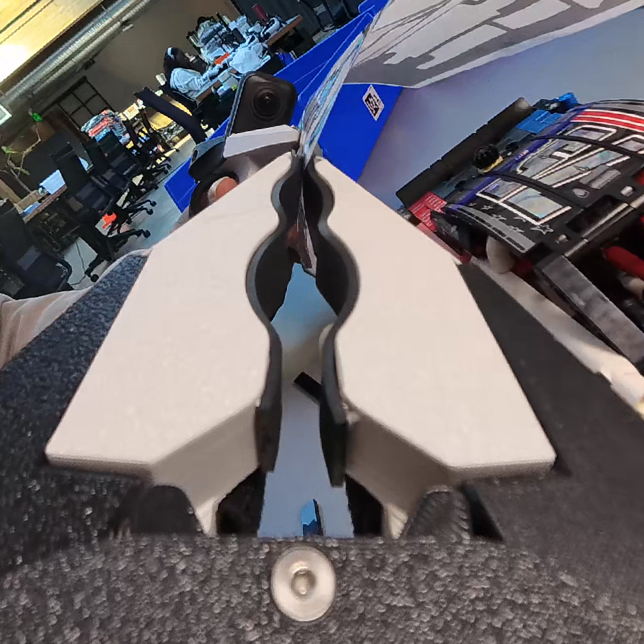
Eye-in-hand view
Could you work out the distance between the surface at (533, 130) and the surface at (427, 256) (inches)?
About 8.1in
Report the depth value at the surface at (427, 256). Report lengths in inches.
About 3.8in
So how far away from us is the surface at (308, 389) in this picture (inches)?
About 12.5in
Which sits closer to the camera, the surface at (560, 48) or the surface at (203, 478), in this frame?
The surface at (203, 478)
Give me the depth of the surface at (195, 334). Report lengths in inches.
About 3.2in
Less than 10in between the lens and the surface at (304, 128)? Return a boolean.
True
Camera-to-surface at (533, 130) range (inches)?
About 10.3in
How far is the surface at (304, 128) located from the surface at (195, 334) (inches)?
About 3.6in
